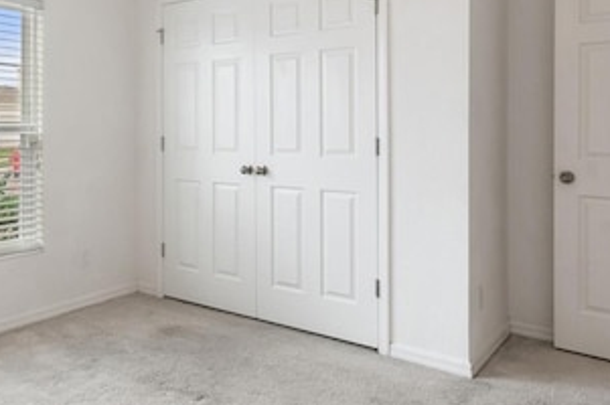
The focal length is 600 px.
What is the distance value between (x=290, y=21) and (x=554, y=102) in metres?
1.48

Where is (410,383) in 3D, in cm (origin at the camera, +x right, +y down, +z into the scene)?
(45, 81, 306)

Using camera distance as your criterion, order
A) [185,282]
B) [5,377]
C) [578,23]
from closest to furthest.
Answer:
[5,377] → [578,23] → [185,282]

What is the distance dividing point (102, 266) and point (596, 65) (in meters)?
3.13

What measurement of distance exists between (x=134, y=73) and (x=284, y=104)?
1.26 m

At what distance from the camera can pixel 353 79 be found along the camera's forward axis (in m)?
3.33

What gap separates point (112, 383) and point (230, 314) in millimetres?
1199

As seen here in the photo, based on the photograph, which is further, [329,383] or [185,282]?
[185,282]

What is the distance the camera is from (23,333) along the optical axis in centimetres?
331

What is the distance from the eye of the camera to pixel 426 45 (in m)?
3.12

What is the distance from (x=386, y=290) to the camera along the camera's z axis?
337cm

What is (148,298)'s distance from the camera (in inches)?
162

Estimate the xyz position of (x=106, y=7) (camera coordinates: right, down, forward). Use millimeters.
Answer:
(-1347, -1329, 3785)

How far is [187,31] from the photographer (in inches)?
151

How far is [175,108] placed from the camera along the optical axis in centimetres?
395

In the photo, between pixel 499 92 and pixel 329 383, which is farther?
pixel 499 92

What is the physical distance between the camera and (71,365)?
293 centimetres

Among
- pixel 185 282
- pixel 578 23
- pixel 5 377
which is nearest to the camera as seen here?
pixel 5 377

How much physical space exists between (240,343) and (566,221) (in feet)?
6.07

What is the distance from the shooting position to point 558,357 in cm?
351

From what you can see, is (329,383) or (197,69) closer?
(329,383)

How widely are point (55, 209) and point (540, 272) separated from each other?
284 cm

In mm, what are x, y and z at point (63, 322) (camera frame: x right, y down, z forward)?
(-1454, 727, 3511)
